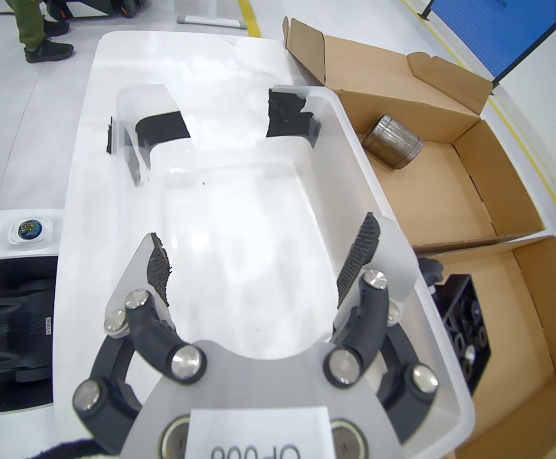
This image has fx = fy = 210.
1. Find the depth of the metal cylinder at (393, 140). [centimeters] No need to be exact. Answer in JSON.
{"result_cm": 28}
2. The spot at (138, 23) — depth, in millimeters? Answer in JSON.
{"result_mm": 1223}
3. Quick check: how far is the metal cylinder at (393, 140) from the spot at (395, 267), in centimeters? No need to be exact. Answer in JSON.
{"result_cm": 27}
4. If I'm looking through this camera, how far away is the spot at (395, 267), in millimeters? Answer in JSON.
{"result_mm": 82}
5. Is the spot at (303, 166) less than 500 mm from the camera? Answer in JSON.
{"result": true}
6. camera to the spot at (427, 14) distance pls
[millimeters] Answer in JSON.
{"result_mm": 2138}
